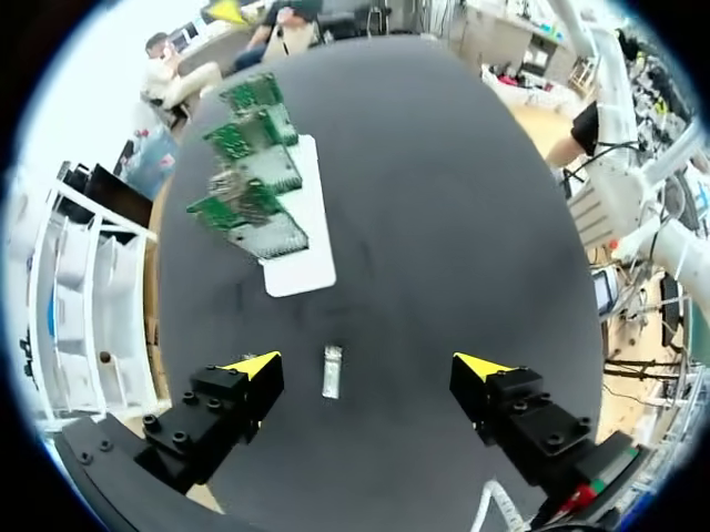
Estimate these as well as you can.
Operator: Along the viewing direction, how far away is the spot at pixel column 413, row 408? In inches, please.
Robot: About 8.6 in
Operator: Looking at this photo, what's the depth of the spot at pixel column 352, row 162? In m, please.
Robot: About 0.291 m
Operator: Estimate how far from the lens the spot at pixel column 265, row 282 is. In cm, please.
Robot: About 25.9 cm
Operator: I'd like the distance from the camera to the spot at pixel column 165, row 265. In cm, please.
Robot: About 27.7 cm
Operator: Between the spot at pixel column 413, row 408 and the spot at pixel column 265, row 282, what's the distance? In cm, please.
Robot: About 22.2 cm
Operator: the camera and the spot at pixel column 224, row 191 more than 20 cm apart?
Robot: Nope
